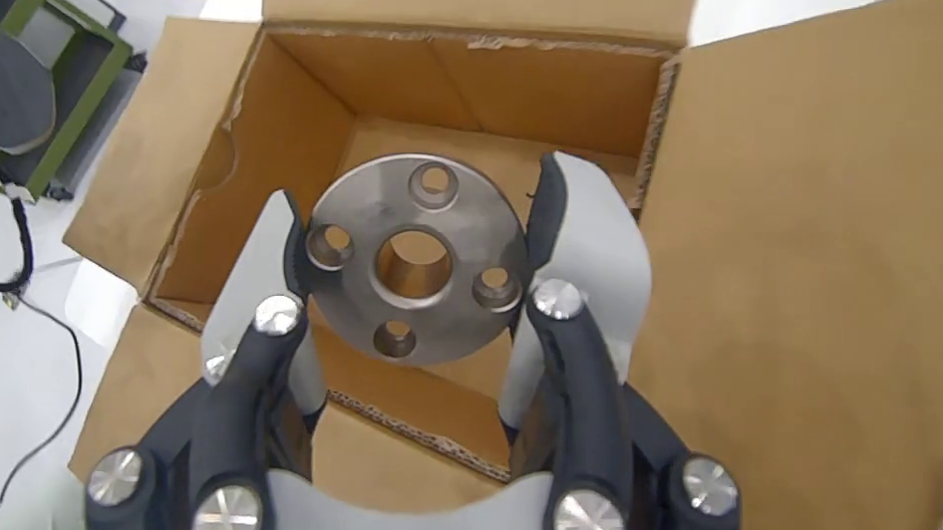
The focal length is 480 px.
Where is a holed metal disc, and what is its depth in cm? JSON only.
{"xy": [437, 294], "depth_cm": 11.8}
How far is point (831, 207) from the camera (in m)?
0.15
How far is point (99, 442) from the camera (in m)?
0.31
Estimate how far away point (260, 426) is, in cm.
7.2
